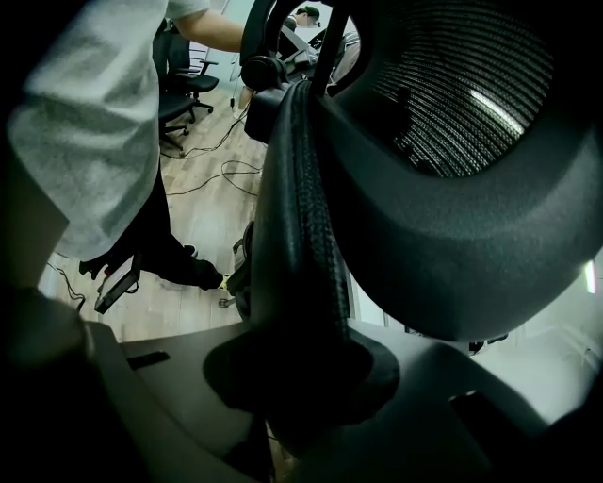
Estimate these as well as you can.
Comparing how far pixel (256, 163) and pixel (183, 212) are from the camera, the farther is pixel (256, 163).
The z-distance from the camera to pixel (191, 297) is 69.9 centimetres.
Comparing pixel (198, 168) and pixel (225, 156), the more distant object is pixel (225, 156).
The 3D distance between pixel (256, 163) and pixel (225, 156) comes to 32.4 centimetres.
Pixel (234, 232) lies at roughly 99.9 centimetres from the camera.
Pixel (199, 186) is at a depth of 95.4 centimetres.
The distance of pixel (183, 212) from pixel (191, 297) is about 59.4 centimetres.
